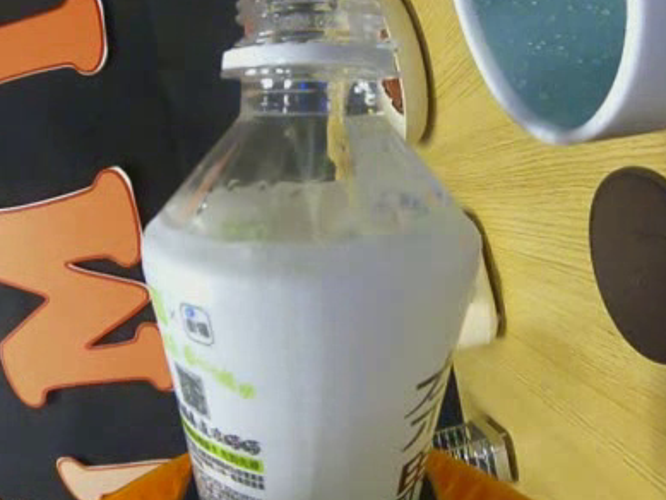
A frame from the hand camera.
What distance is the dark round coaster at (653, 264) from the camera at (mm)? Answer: Its depth is about 222 millimetres.
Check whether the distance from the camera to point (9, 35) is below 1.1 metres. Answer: Yes.
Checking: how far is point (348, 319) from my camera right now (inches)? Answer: Roughly 3.2 inches.
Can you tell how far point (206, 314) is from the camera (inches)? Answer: That's 3.2 inches.
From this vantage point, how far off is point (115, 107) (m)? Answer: 0.679 metres or so.
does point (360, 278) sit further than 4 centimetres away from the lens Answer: Yes.
